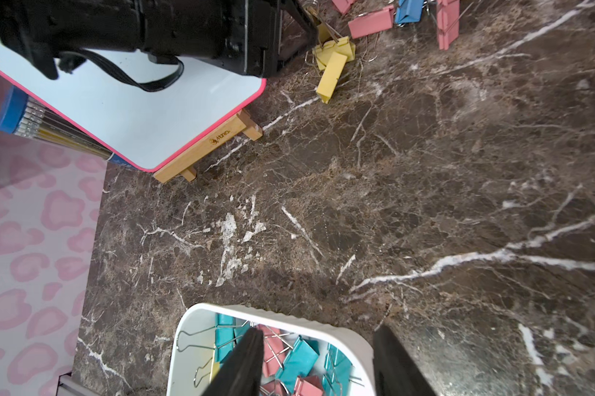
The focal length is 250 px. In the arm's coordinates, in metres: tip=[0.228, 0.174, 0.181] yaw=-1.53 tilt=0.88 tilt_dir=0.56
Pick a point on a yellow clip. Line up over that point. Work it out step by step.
Yellow clip: at (337, 62)
Spot straight below the gripper: (406, 303)
Offset right in the image ≈ -0.053 m
Offset up in the image ≈ 0.257 m
Image right, in the arm's axes = (cos(yaw), sin(yaw)) = (cos(-1.53), sin(-1.53)) = (0.041, -0.999)
Image up, in the arm's axes = (-sin(yaw), cos(yaw)) = (0.999, 0.041)
Move = offset right × image right + offset up × image up = -0.053 × (0.041, -0.999) + 0.257 × (0.999, 0.041) = (0.255, 0.063) m
New position = tip + move = (0.228, 0.174) + (0.255, 0.063) = (0.483, 0.237) m
Length of the move = √(0.255² + 0.063²) = 0.263 m
Already lined up (within 0.02 m)? 0.263 ≥ 0.02, so no
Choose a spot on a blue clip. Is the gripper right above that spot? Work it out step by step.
Blue clip: at (405, 16)
Spot straight below the gripper: (406, 303)
Offset right in the image ≈ 0.029 m
Offset up in the image ≈ 0.287 m
Image right, in the arm's axes = (cos(yaw), sin(yaw)) = (cos(-1.53), sin(-1.53)) = (0.041, -0.999)
Image up, in the arm's axes = (-sin(yaw), cos(yaw)) = (0.999, 0.041)
Move = offset right × image right + offset up × image up = 0.029 × (0.041, -0.999) + 0.287 × (0.999, 0.041) = (0.288, -0.017) m
New position = tip + move = (0.228, 0.174) + (0.288, -0.017) = (0.516, 0.157) m
Length of the move = √(0.288² + (-0.017)²) = 0.289 m
Lined up (within 0.02 m)? 0.289 ≥ 0.02, so no
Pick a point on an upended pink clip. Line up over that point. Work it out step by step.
Upended pink clip: at (449, 1)
Spot straight below the gripper: (406, 303)
Offset right in the image ≈ 0.069 m
Offset up in the image ≈ 0.251 m
Image right, in the arm's axes = (cos(yaw), sin(yaw)) = (cos(-1.53), sin(-1.53)) = (0.041, -0.999)
Image up, in the arm's axes = (-sin(yaw), cos(yaw)) = (0.999, 0.041)
Move = offset right × image right + offset up × image up = 0.069 × (0.041, -0.999) + 0.251 × (0.999, 0.041) = (0.254, -0.059) m
New position = tip + move = (0.228, 0.174) + (0.254, -0.059) = (0.482, 0.115) m
Length of the move = √(0.254² + (-0.059)²) = 0.261 m
Already lined up (within 0.02 m)? 0.261 ≥ 0.02, so no
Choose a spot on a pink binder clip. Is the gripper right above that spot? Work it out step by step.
Pink binder clip: at (369, 24)
Spot straight below the gripper: (406, 303)
Offset right in the image ≈ -0.013 m
Offset up in the image ≈ 0.298 m
Image right, in the arm's axes = (cos(yaw), sin(yaw)) = (cos(-1.53), sin(-1.53)) = (0.041, -0.999)
Image up, in the arm's axes = (-sin(yaw), cos(yaw)) = (0.999, 0.041)
Move = offset right × image right + offset up × image up = -0.013 × (0.041, -0.999) + 0.298 × (0.999, 0.041) = (0.297, 0.025) m
New position = tip + move = (0.228, 0.174) + (0.297, 0.025) = (0.525, 0.199) m
Length of the move = √(0.297² + 0.025²) = 0.298 m
Lined up (within 0.02 m)? 0.298 ≥ 0.02, so no
